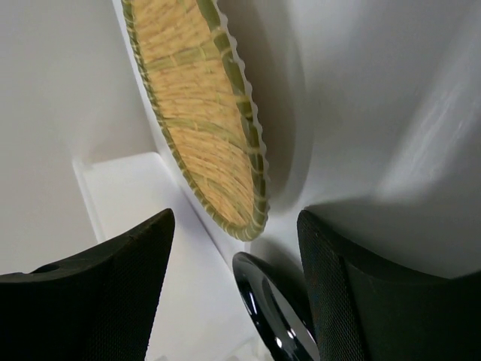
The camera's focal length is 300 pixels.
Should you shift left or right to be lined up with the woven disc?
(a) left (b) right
a
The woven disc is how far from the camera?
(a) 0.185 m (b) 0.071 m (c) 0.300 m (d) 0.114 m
a
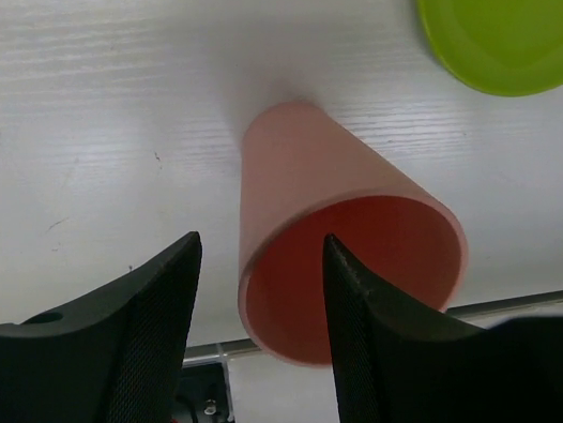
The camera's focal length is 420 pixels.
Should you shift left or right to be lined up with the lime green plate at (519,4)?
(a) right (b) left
a
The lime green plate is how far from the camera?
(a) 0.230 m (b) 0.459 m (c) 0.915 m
a
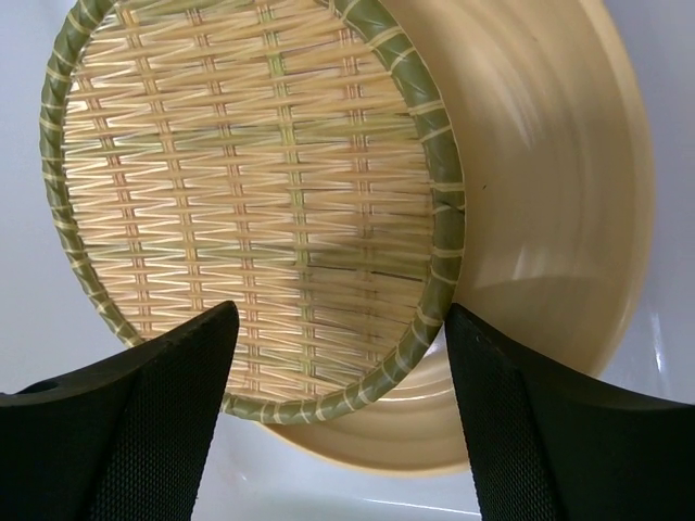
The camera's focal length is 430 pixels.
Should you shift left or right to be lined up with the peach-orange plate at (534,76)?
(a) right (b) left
a
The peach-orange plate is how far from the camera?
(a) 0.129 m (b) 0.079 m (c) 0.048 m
a
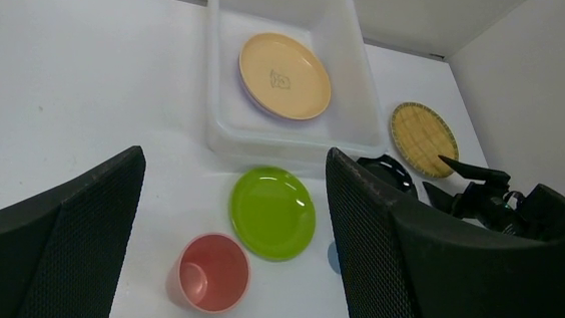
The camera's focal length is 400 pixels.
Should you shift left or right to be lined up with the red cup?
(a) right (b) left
b
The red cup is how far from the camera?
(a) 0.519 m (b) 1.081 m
a
